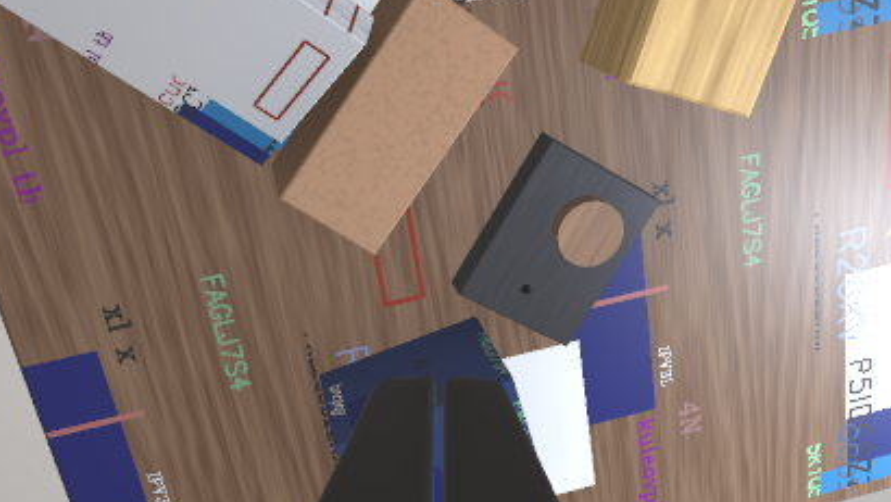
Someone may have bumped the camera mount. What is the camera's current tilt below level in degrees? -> approximately 66°
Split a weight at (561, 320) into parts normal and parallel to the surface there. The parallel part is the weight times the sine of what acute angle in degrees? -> approximately 0°
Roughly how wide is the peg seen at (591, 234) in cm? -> approximately 2.9cm
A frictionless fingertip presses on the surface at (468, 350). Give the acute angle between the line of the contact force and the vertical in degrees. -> approximately 90°
